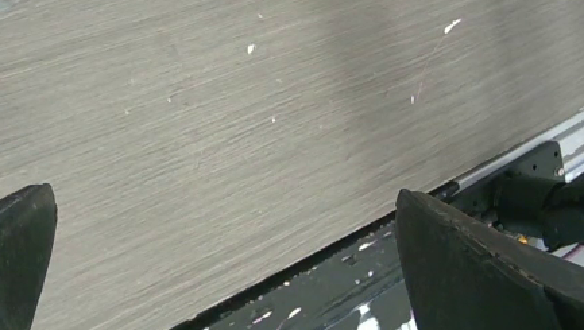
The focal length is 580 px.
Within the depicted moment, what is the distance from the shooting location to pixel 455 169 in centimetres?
62.0

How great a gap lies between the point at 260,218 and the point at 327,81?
0.438 ft

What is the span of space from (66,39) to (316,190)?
24.9 cm

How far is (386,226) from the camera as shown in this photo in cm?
57.7

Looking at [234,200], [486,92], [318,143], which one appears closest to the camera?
[234,200]

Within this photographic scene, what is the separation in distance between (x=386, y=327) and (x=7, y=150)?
0.39m

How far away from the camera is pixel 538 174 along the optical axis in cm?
67.5

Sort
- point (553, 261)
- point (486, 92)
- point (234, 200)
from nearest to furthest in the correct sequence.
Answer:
point (553, 261) → point (234, 200) → point (486, 92)

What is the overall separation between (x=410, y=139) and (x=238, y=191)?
0.637 ft

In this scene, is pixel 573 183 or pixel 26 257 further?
pixel 573 183

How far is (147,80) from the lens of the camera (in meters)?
0.42

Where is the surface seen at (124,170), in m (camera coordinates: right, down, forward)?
(-0.124, 0.004, 0.423)

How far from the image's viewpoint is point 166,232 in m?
0.45

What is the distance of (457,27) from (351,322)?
309mm

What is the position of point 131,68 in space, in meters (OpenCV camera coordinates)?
(-0.118, -0.071, 0.415)

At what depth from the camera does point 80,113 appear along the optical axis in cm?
39.9

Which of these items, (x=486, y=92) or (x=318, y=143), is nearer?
(x=318, y=143)

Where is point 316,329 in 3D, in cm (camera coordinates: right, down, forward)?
(2.0, 14.8, 54.3)

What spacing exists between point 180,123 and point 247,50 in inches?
3.24

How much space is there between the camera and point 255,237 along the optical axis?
0.49m

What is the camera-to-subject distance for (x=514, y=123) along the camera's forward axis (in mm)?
664

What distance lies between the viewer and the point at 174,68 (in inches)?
17.10

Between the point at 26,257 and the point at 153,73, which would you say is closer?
the point at 26,257
